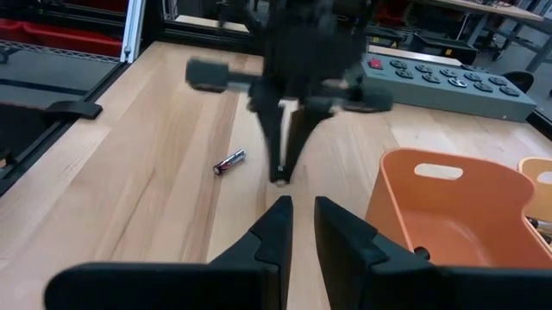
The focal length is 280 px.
sideways move to the orange bin at (454, 216)	16.6 centimeters to the right.
sideways move to the battery at (236, 158)	5.7 centimeters to the left.
jaw tips to the orange bin at (454, 216) forward along the gripper's axis	14.2 centimeters.
the orange bin at (454, 216) up/down from approach axis (gripper frame)	9.7 centimeters down.
